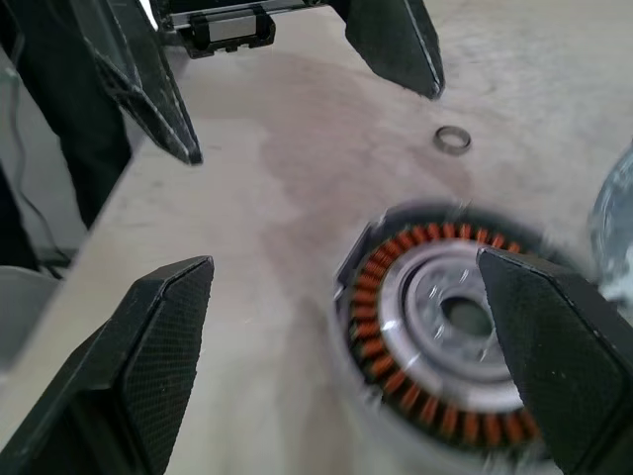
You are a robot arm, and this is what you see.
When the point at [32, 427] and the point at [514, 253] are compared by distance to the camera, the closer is the point at [32, 427].
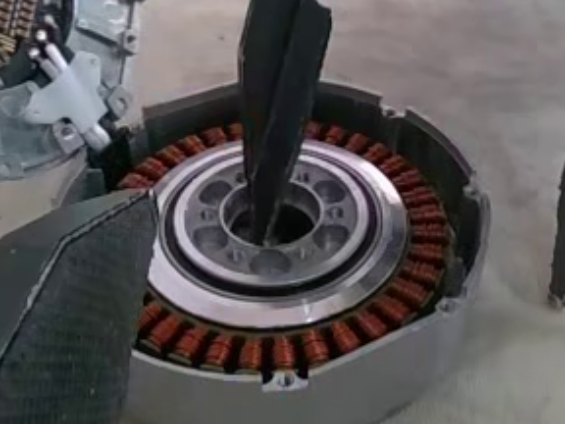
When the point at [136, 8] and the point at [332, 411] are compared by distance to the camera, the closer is the point at [332, 411].
